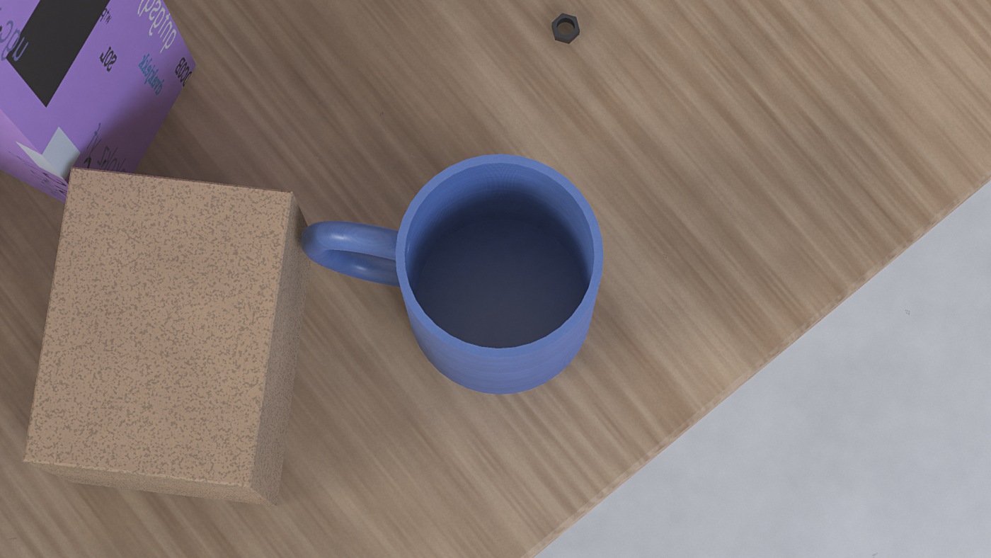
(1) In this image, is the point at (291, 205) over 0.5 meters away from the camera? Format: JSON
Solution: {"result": true}
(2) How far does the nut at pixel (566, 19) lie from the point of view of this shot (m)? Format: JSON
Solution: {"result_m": 0.737}
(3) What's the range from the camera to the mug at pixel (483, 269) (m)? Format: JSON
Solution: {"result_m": 0.717}
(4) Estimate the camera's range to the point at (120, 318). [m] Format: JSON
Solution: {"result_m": 0.642}
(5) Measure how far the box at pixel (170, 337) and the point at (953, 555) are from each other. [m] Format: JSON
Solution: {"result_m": 0.866}
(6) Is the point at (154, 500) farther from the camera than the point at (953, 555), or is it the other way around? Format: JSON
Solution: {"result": "point at (953, 555)"}
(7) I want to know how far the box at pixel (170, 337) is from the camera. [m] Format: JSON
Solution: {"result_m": 0.641}
